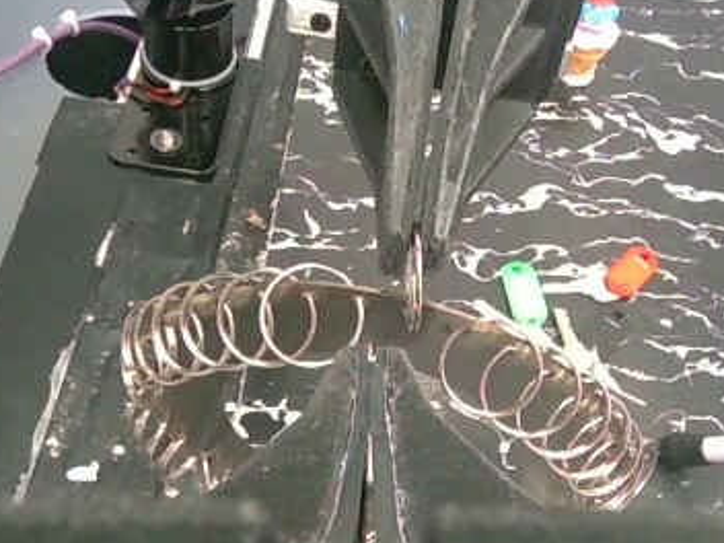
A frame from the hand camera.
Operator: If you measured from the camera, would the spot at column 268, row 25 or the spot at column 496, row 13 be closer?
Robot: the spot at column 496, row 13
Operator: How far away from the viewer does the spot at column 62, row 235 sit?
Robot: about 490 millimetres
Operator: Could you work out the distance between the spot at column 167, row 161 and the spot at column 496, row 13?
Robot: about 400 millimetres
